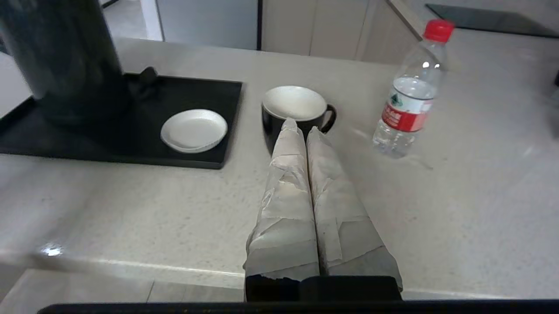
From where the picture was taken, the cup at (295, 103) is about 16.4in away.
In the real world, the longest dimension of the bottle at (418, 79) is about 7.8in.
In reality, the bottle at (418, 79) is 2.3in wide.
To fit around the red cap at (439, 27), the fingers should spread 1.2in.
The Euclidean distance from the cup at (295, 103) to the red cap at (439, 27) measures 7.8in.
